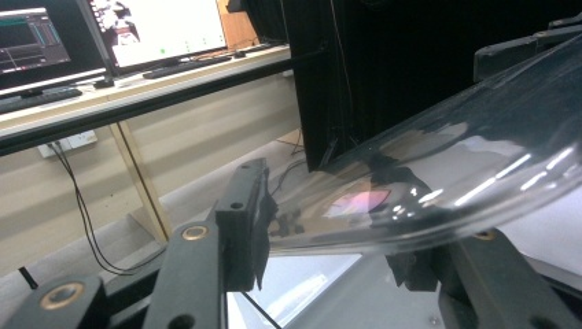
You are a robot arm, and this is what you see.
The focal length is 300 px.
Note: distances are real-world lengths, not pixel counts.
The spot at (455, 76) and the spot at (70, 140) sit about 1.42m from each other.
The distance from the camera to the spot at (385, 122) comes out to 1.40m.
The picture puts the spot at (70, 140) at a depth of 1.04m.
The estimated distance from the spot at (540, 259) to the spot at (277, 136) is 1.56m.
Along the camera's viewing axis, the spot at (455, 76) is 1.11m out.
